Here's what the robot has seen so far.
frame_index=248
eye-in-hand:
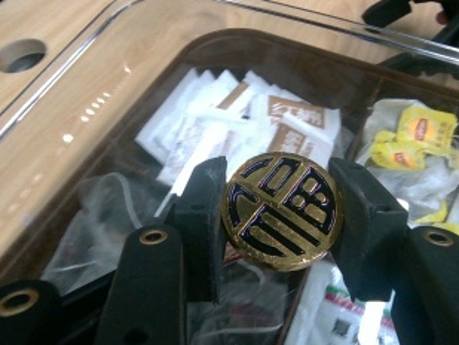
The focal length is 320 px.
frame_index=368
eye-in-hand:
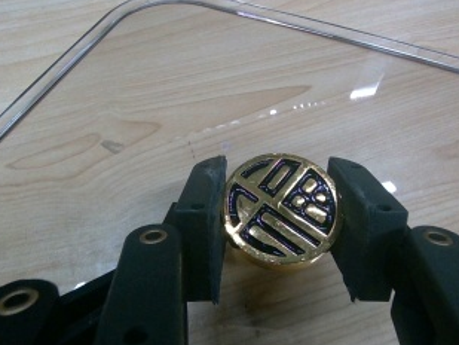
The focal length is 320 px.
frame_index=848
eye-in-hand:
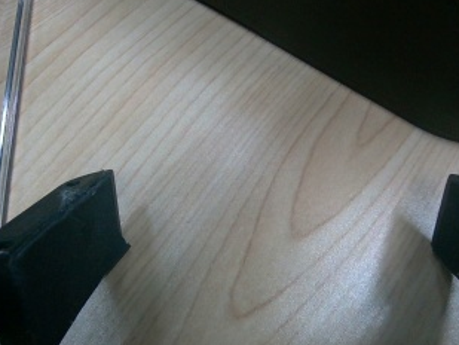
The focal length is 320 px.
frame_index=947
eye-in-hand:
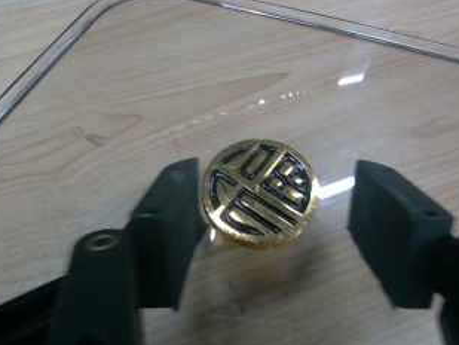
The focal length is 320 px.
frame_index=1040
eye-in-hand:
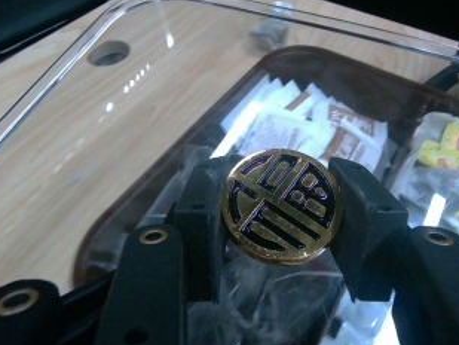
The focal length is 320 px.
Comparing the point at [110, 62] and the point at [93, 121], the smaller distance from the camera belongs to the point at [93, 121].
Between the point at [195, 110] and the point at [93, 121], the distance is ten centimetres.
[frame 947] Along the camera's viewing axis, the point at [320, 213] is twelve centimetres out.
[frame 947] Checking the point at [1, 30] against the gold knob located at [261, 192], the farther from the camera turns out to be the point at [1, 30].
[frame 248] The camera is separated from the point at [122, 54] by thirty-two centimetres.
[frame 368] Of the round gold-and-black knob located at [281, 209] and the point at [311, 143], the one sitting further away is the point at [311, 143].
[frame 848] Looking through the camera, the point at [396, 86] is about ten centimetres away.
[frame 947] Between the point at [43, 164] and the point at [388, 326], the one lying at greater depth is the point at [43, 164].
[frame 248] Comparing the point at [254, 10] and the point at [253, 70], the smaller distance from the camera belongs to the point at [253, 70].
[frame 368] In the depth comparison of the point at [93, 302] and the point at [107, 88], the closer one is the point at [93, 302].
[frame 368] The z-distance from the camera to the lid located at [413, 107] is fifteen centimetres.
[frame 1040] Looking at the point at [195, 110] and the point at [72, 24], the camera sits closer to the point at [195, 110].
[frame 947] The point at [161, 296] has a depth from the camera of seven centimetres.
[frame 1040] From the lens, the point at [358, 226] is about eight centimetres away.
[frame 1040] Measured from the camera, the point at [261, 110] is twenty-six centimetres away.
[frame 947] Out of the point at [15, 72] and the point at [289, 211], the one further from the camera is the point at [15, 72].
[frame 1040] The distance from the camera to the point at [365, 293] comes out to eight centimetres.
